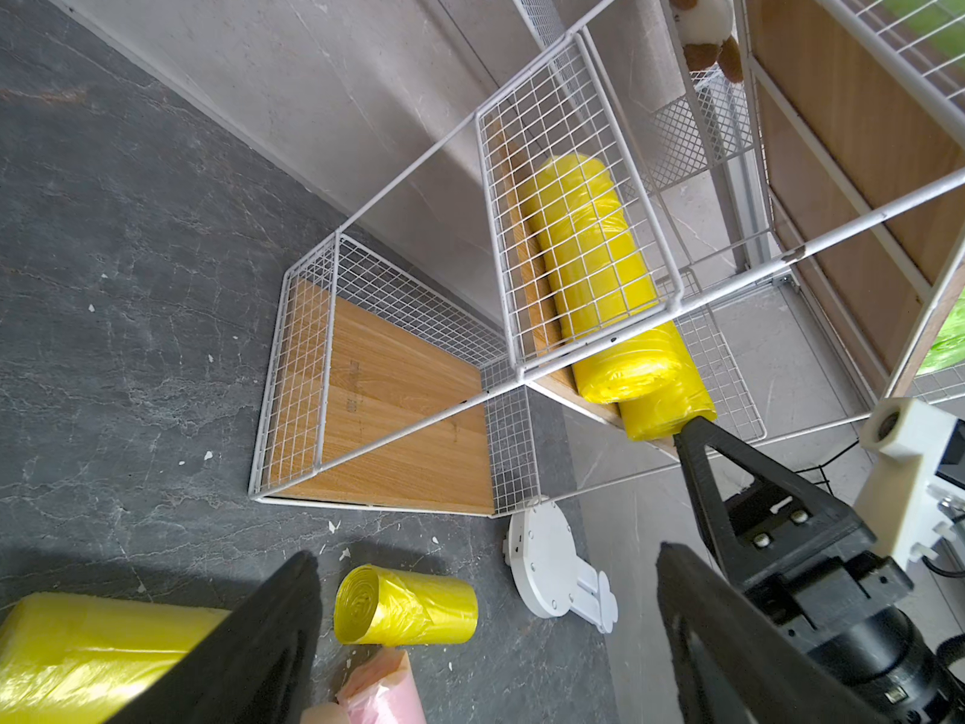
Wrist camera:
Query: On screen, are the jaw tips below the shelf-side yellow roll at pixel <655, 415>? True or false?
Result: True.
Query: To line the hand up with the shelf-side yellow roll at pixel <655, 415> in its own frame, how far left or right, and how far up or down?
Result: Go 3.6 in to the right and 1.8 in down.
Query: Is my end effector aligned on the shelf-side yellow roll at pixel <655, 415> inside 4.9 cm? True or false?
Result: false
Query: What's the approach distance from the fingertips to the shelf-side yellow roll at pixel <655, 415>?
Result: About 4.8 in, forward only.
